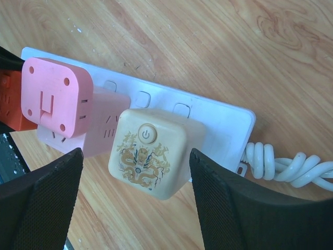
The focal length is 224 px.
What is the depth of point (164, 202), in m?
0.253
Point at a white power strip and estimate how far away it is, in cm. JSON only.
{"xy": [217, 120], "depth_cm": 19.3}
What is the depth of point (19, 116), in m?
0.220
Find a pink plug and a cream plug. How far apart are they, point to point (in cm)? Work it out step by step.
Pink plug: at (56, 99), depth: about 17.0 cm
Cream plug: at (152, 153), depth: about 15.8 cm
Offset across the image: about 8.3 cm
Depth offset = 17.0 - 15.8 = 1.2 cm
Distance = sqrt(offset across the image^2 + depth offset^2) = sqrt(8.3^2 + 1.2^2) = 8.4 cm
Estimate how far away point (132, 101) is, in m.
0.230
